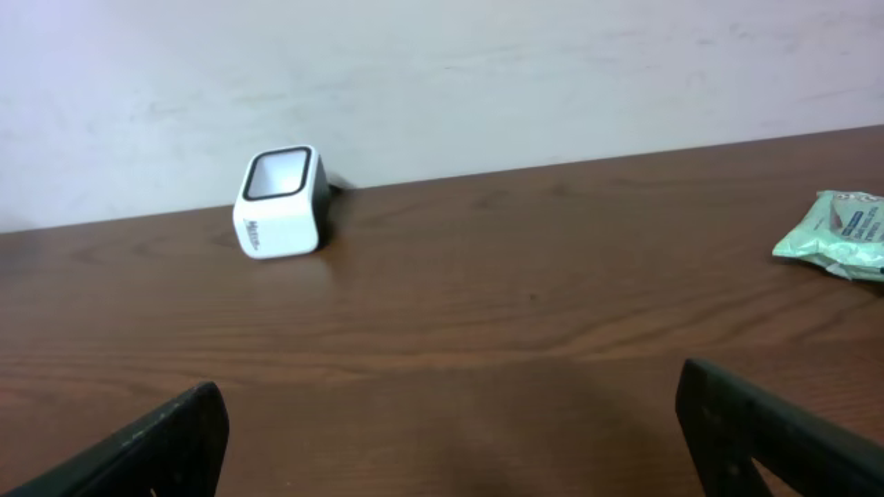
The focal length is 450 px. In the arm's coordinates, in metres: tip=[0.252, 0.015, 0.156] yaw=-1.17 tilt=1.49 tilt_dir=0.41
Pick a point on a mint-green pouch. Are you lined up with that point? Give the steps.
Mint-green pouch: pixel (836, 239)
Spot straight below the gripper: below the picture
Gap right in the picture ≈ 0.288 m
Gap up in the picture ≈ 0.233 m
Picture right, in the arm's axes = (cos(yaw), sin(yaw)) = (cos(-1.17), sin(-1.17)) = (0.390, -0.921)
Picture up, in the arm's axes = (-sin(yaw), cos(yaw)) = (0.921, 0.390)
Move = gap right × picture right + gap up × picture up = 0.288 × (0.390, -0.921) + 0.233 × (0.921, 0.390) = (0.327, -0.174) m
Goal = tip + move = (0.252, 0.015) + (0.327, -0.174) = (0.579, -0.159) m
Distance to move = √(0.327² + (-0.174)²) = 0.370 m
Lined up (within 0.02 m)? 0.370 ≥ 0.02, so no
